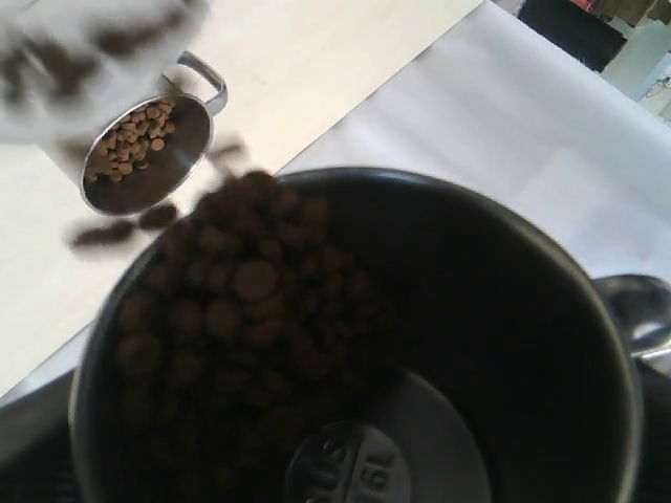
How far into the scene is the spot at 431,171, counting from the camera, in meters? 0.618 meters
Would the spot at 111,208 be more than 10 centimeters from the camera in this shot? yes
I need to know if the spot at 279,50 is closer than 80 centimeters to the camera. yes
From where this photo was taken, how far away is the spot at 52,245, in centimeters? 40.3 centimeters
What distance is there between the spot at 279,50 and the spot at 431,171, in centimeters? 24.4 centimeters
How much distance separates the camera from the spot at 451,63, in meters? 0.701 meters
